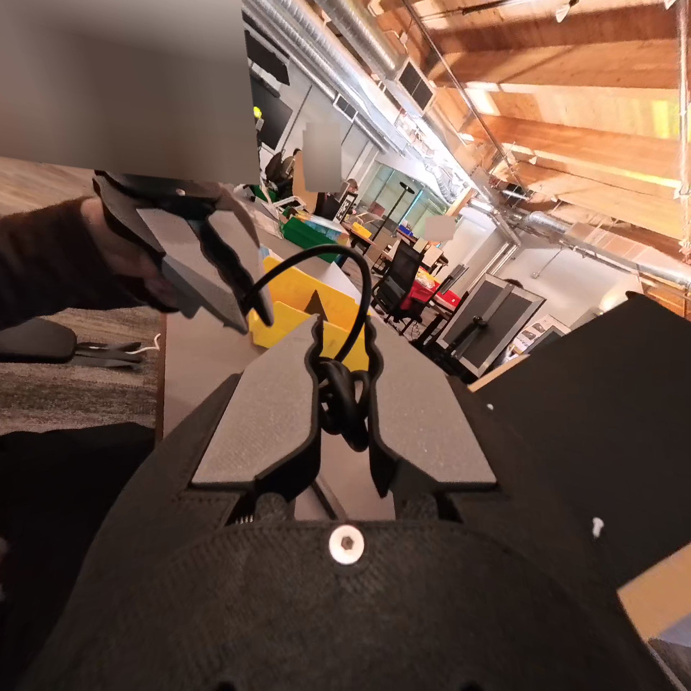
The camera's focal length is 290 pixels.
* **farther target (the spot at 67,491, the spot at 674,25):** the spot at 674,25
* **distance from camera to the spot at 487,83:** 12.0 ft
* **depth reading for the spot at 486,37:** 11.8 ft
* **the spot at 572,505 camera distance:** 1.3 ft
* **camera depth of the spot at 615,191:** 14.6 ft
